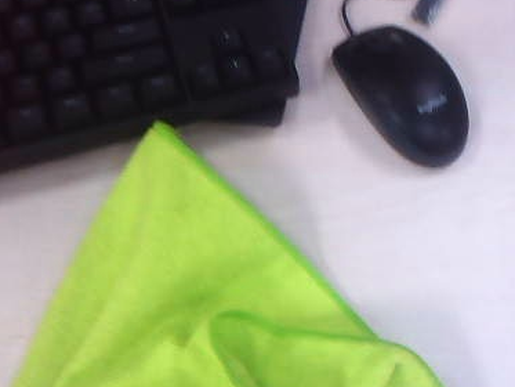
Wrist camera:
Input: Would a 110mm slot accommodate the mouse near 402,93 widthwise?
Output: Yes.
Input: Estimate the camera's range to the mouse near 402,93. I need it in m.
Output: 0.384m.
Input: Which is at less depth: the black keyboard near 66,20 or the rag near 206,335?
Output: The rag.
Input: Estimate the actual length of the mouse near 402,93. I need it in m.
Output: 0.105m.
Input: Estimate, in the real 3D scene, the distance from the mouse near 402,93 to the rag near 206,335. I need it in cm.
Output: 18.1cm.
